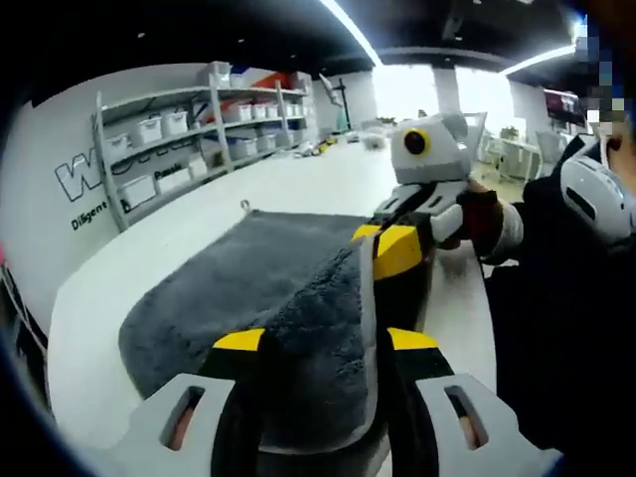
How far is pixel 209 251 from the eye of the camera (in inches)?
12.22

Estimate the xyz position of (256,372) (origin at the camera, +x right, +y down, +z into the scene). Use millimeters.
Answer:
(-25, 53, 67)

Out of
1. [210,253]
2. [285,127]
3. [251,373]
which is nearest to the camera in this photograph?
[251,373]

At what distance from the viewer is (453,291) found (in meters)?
0.19

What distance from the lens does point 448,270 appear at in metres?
0.21

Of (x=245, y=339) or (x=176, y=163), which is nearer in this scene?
(x=245, y=339)

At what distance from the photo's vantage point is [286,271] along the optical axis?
24.0 cm

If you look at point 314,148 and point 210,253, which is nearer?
point 210,253

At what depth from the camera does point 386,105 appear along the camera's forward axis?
4696mm

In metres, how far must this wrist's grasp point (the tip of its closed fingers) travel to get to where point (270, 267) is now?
0.14

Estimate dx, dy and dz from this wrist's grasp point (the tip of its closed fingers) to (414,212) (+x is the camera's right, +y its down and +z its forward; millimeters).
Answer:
(73, -69, 24)

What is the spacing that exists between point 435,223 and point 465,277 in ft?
0.39

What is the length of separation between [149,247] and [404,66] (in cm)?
632.1

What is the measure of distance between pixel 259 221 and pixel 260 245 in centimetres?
9.9

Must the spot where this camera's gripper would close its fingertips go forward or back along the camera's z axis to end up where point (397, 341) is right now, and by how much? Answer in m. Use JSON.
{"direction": "back", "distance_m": 0.036}

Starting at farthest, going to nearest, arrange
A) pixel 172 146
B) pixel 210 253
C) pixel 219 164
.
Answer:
pixel 219 164
pixel 172 146
pixel 210 253

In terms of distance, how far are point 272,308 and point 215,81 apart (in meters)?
2.97

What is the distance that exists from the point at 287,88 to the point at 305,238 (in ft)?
17.62

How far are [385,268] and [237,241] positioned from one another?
269 mm

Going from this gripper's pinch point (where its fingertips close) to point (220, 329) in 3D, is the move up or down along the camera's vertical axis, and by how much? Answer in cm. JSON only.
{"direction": "down", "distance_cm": 3.9}

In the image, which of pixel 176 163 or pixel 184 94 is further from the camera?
pixel 176 163

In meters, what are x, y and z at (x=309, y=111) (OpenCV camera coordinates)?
(-0.298, -3.044, 4.469)

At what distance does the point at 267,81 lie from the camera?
11.775 ft

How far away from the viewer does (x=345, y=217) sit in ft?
1.13

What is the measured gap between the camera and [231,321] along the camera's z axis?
181mm

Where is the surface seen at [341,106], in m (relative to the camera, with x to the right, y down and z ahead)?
(0.215, -1.430, 1.990)

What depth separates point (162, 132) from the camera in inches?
60.65
